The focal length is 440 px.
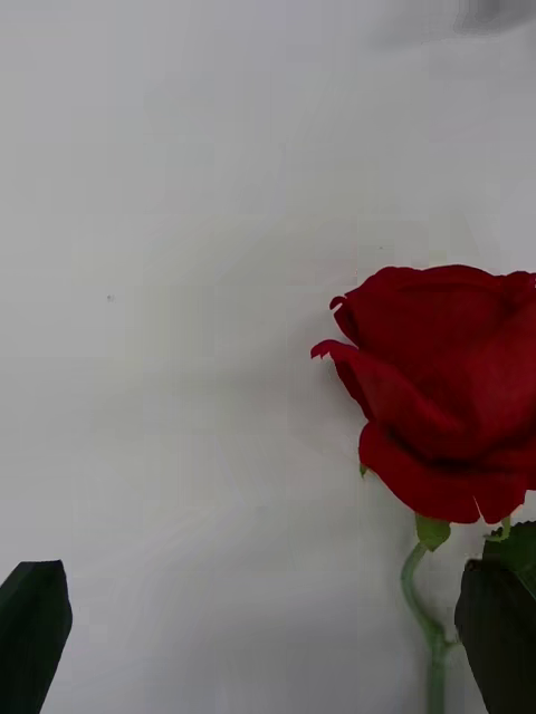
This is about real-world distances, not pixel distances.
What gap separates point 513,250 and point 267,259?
0.107 meters

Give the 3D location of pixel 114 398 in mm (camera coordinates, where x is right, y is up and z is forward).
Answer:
(-61, -17, 178)

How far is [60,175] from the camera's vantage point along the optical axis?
0.183 meters

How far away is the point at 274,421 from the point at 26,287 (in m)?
0.116

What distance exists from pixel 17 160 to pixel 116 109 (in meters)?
0.047

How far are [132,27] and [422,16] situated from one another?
12.9 centimetres

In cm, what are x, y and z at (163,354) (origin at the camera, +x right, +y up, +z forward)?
(-4.2, 0.1, 18.0)

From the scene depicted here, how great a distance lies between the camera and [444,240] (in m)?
0.187

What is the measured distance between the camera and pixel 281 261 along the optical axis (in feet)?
0.604

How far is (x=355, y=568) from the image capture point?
177mm

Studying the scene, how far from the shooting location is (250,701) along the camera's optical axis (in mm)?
172

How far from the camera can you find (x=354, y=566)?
0.580 feet

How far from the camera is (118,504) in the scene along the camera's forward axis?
0.575 feet

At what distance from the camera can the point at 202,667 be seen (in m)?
0.172

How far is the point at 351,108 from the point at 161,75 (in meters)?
0.084

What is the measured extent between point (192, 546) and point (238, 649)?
0.045 meters

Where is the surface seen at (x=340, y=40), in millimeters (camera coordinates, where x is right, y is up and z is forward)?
(33, 141, 192)

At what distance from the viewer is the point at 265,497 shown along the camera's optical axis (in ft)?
0.582
